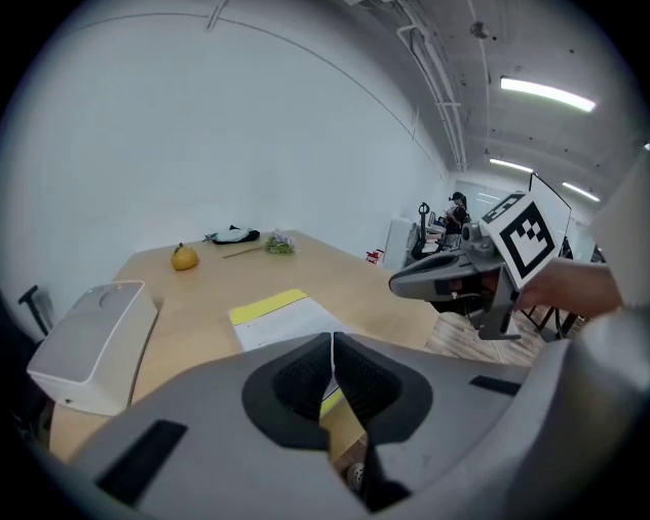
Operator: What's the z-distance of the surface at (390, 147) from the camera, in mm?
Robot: 1555 mm.
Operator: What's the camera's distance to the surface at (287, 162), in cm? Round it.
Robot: 91 cm.
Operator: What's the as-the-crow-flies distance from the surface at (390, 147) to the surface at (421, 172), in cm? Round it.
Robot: 129 cm.
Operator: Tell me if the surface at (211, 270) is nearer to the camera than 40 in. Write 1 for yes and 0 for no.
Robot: 1
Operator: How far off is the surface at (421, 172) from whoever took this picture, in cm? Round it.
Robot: 235 cm.
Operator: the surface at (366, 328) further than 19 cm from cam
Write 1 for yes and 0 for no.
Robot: 1
